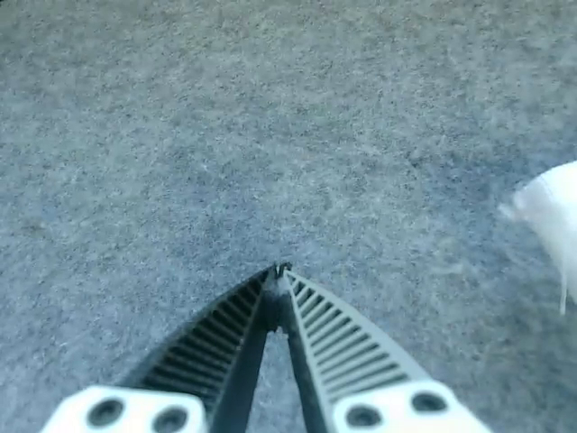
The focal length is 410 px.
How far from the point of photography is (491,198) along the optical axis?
181 mm

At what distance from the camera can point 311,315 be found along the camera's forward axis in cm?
10.9

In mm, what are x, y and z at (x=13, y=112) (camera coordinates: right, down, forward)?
(-196, -73, 295)

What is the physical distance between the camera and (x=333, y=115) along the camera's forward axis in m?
0.226

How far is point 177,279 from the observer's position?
0.658 ft

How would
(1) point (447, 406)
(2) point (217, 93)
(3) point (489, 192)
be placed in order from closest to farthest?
(1) point (447, 406) < (3) point (489, 192) < (2) point (217, 93)

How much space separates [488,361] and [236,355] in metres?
0.105

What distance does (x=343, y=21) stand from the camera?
0.260 metres

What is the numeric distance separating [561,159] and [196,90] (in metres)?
0.204

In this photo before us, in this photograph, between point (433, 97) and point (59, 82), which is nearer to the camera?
point (433, 97)

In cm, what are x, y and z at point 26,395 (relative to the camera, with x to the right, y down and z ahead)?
(-12.1, 8.5, 19.0)

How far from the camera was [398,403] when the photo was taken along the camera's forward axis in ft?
0.246

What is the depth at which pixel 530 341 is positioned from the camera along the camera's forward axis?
151 millimetres

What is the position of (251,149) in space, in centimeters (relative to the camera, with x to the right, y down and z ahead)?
(-1.9, -3.6, 22.8)

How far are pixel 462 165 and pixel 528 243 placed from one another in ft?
0.150

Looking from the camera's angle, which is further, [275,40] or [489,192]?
[275,40]

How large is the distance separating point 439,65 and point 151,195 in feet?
0.574

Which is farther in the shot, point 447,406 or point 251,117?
point 251,117

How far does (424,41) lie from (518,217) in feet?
0.395

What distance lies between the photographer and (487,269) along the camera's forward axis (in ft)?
0.547

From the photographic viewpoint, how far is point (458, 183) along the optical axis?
7.42 inches

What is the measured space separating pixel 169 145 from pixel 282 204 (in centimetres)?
8.5

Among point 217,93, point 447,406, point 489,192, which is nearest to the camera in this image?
point 447,406
